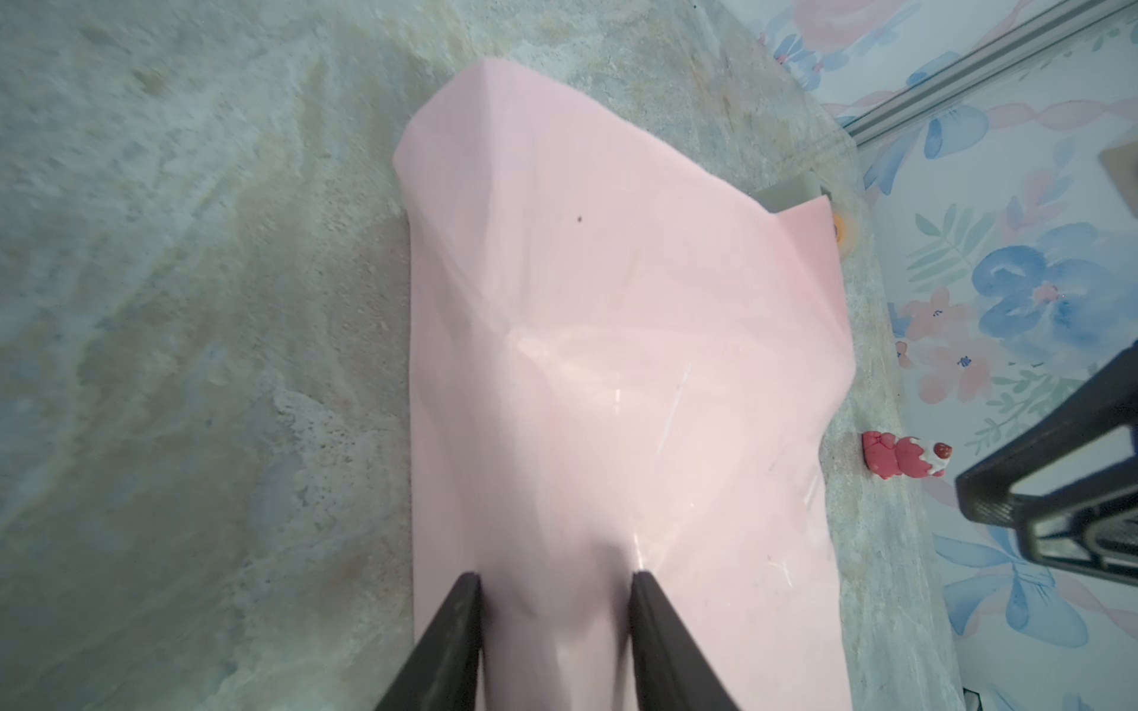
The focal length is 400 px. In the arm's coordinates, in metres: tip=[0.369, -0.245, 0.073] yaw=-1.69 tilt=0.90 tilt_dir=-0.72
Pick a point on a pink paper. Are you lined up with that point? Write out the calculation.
Pink paper: pixel (634, 346)
Going straight down, the gripper lands at: (556, 595)
Error right in the image ~ 0.012 m
Error up in the image ~ 0.055 m
Image right, in the arm's axes = (cos(yaw), sin(yaw)) = (cos(-1.69), sin(-1.69)) = (-0.119, -0.993)
Image up, in the arm's axes = (-sin(yaw), cos(yaw)) = (0.993, -0.119)
Move = error right * image right + error up * image up = 0.012 * (-0.119, -0.993) + 0.055 * (0.993, -0.119) = (0.053, -0.018) m
New position = tip + move = (0.369, -0.245) + (0.053, -0.018) = (0.422, -0.263) m
Distance to move = sqrt(0.053**2 + (-0.018)**2) = 0.056 m
Lined up (within 0.02 m)? 0.056 >= 0.02, so no
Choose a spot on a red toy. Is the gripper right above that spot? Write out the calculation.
Red toy: pixel (895, 455)
Going straight down, the gripper lands at: (556, 595)
Error right in the image ~ 0.437 m
Error up in the image ~ 0.034 m
Image right, in the arm's axes = (cos(yaw), sin(yaw)) = (cos(-1.69), sin(-1.69)) = (-0.119, -0.993)
Image up, in the arm's axes = (-sin(yaw), cos(yaw)) = (0.993, -0.119)
Move = error right * image right + error up * image up = 0.437 * (-0.119, -0.993) + 0.034 * (0.993, -0.119) = (-0.018, -0.438) m
New position = tip + move = (0.369, -0.245) + (-0.018, -0.438) = (0.351, -0.683) m
Distance to move = sqrt((-0.018)**2 + (-0.438)**2) = 0.438 m
Lined up (within 0.02 m)? 0.438 >= 0.02, so no
